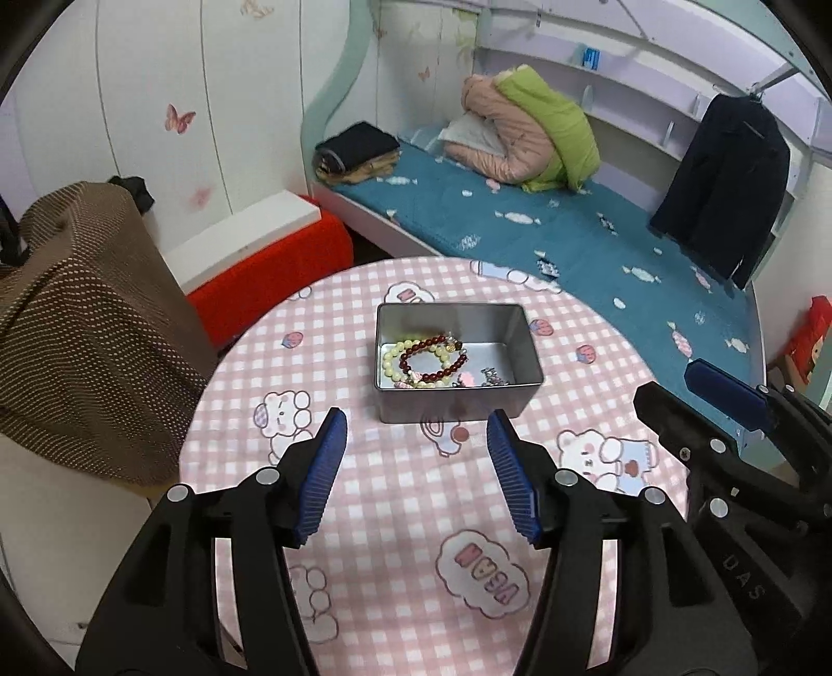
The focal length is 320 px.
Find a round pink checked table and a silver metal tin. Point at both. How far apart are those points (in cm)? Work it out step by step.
Round pink checked table: pixel (395, 499), depth ≈ 25.2 cm
Silver metal tin: pixel (453, 401), depth ≈ 26.4 cm
Gap across the image ≈ 10.1 cm
Depth gap = 26.4 - 25.2 = 1.2 cm
Distance = √(gap across the image² + depth gap²) = √(10.1² + 1.2²) = 10.2 cm
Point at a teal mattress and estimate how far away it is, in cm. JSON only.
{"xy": [572, 239], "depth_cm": 101.1}
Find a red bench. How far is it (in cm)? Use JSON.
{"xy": [271, 265], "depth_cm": 104.3}
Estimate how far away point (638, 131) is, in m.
1.050
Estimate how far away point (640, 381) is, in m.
0.331
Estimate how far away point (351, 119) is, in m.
1.224
